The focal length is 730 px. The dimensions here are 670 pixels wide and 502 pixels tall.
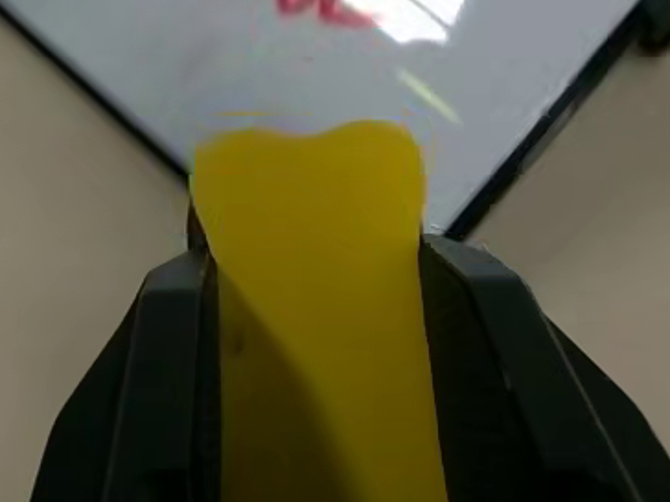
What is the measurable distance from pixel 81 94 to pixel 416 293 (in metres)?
0.134

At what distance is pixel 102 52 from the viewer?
0.184m

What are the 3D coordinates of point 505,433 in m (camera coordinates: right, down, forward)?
(0.015, 0.017, 0.070)

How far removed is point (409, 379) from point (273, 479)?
0.80 inches

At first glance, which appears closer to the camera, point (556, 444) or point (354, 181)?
point (556, 444)

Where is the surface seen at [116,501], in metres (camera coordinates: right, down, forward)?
(-0.018, 0.020, 0.059)

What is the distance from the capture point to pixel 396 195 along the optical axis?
0.099 m

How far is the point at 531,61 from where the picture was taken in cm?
16.2

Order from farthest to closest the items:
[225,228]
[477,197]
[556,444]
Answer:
[477,197], [225,228], [556,444]

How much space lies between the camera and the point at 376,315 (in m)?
0.093

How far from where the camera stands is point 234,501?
84 millimetres

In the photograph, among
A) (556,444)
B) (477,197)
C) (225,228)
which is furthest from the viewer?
(477,197)

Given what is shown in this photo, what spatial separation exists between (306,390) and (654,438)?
0.038m

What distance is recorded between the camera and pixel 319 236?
0.313ft

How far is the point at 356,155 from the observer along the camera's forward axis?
0.327ft

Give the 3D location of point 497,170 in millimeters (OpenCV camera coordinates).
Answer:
(35, -18, 164)

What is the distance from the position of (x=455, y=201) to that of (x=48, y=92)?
0.368 ft

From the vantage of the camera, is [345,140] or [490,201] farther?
[490,201]

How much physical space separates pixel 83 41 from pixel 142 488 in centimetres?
15.5

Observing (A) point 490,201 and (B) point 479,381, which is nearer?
(B) point 479,381

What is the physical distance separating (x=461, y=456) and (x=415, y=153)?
0.040m

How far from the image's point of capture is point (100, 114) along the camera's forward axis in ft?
0.622

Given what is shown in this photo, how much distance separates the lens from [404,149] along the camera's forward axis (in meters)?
0.101
